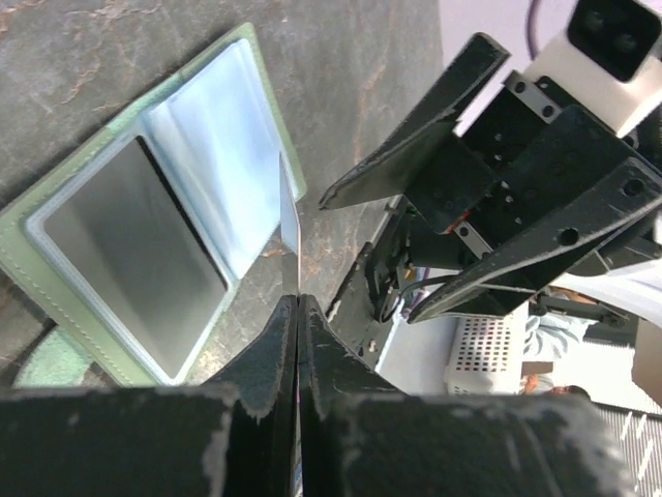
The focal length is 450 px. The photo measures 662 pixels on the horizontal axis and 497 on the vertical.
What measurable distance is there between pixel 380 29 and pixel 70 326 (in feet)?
1.176

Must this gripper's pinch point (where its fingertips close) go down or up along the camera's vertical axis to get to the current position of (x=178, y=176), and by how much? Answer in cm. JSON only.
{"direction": "up", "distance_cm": 4.9}

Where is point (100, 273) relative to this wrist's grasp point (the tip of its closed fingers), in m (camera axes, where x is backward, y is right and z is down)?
(-0.004, -0.070, -0.010)

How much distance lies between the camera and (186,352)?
191 millimetres

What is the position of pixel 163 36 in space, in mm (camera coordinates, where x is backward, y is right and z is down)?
(-180, -69, -87)

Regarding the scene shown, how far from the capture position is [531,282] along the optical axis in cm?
23.8

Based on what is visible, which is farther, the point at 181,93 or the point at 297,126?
the point at 297,126

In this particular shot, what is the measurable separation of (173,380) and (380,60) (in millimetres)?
330

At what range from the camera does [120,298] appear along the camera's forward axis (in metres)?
0.161

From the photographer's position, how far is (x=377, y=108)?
0.403 metres

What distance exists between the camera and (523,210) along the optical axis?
250 millimetres

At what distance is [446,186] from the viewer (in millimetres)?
269

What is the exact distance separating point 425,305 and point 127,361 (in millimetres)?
129

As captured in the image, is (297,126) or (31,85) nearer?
(31,85)

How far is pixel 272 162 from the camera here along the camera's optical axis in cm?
23.9

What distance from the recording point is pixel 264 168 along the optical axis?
23.3 cm

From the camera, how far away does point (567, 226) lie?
8.27 inches

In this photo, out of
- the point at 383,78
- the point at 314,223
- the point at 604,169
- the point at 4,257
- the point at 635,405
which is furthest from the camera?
the point at 635,405

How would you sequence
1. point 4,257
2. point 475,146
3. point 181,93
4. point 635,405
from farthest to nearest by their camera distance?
point 635,405, point 475,146, point 181,93, point 4,257

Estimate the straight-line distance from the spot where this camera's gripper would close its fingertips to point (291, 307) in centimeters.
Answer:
1.8

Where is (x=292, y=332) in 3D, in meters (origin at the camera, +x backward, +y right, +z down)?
(-0.108, -0.010, 0.020)

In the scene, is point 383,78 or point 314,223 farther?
point 383,78

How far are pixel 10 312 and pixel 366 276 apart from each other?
0.304m

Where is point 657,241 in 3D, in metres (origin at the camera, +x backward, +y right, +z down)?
(-0.350, 0.246, -0.005)

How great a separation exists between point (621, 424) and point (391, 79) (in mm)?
4719

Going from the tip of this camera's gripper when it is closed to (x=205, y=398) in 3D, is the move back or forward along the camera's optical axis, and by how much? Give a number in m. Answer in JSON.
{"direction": "back", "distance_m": 0.116}

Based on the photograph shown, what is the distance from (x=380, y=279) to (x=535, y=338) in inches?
47.33
